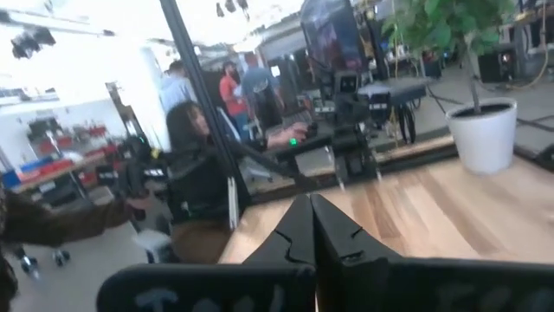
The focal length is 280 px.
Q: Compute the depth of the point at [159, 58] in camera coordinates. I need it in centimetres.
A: 456.9
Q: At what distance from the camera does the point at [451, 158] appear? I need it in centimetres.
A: 77.0
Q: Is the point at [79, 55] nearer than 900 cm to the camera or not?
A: yes
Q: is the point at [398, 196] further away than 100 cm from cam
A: no
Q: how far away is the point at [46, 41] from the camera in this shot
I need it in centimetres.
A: 378.7
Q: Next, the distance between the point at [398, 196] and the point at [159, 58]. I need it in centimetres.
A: 479.2
